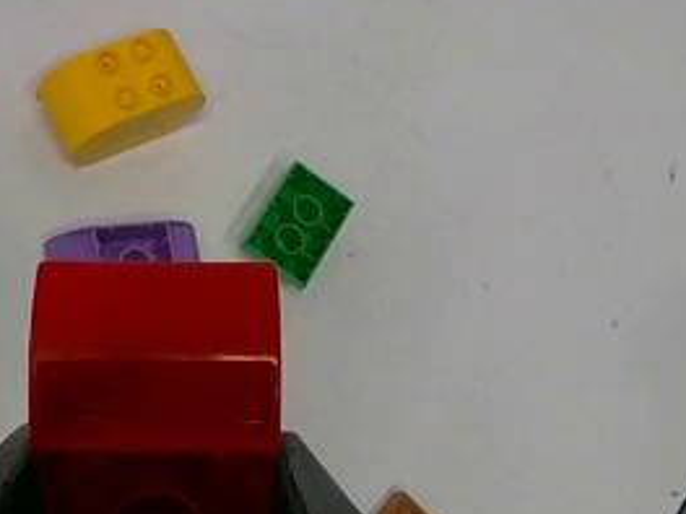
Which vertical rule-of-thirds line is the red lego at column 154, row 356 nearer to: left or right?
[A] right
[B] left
B
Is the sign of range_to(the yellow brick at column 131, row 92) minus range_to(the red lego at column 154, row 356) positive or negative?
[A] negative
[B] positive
B
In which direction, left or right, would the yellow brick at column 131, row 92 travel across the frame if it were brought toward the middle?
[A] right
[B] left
A
